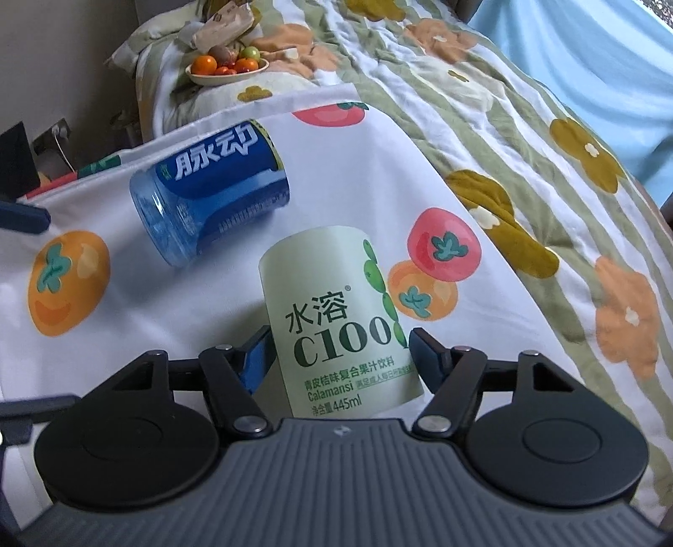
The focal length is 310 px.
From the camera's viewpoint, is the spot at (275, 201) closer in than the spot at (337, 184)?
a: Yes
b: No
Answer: a: Yes
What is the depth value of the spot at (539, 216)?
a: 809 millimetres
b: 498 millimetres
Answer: b: 498 millimetres
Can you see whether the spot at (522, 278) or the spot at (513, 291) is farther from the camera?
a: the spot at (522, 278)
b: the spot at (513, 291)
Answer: a: the spot at (522, 278)
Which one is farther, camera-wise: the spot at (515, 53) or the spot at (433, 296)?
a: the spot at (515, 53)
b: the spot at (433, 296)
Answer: a: the spot at (515, 53)
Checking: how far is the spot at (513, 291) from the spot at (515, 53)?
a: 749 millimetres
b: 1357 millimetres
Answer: b: 1357 millimetres
